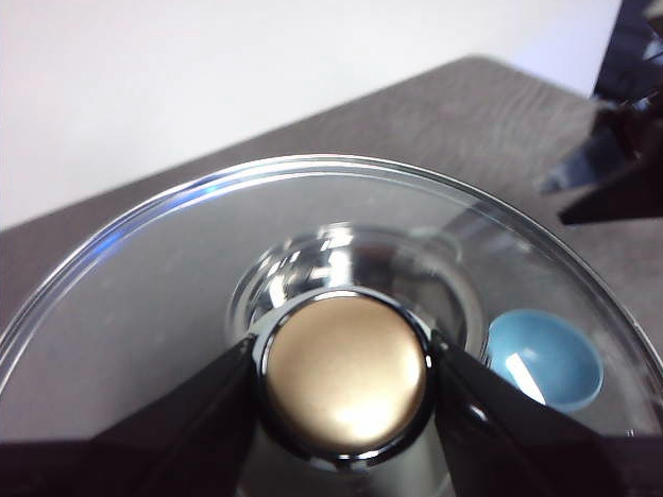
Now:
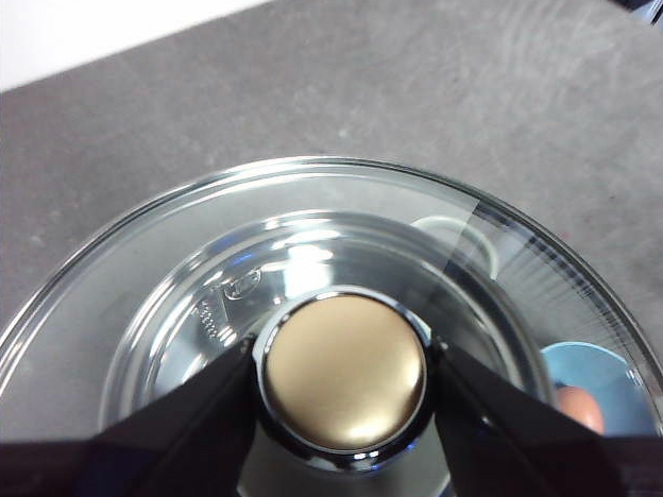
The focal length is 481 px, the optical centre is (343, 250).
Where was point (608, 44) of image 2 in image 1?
[579, 124]
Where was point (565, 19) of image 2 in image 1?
[545, 110]
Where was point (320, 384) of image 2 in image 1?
moved
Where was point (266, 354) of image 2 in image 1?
moved
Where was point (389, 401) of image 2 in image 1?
moved
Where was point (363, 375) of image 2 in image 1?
moved
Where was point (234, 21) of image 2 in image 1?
[294, 128]
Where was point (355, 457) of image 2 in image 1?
moved
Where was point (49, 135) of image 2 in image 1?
hidden
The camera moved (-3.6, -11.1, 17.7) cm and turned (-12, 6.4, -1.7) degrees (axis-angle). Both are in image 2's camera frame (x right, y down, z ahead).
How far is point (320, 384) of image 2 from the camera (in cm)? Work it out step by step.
In image 1: it moved, so can't triangulate
Depth by eye ≈ 10.5 cm
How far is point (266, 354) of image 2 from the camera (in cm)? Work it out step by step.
In image 1: it moved, so can't triangulate
Depth by eye ≈ 11.0 cm
